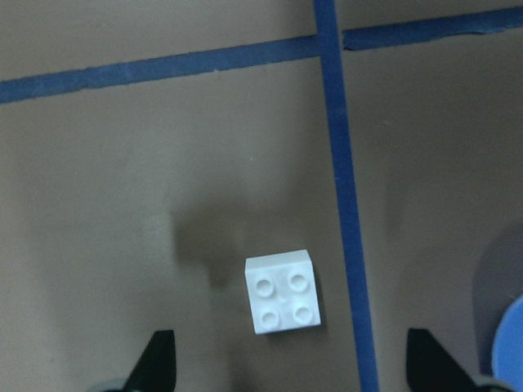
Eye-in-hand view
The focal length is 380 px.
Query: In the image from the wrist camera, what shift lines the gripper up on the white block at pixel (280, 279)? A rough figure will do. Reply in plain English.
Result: In the wrist camera view, aligning the jaws with the white block at pixel (280, 279) takes a move of 0 centimeters to the left and 2 centimeters up.
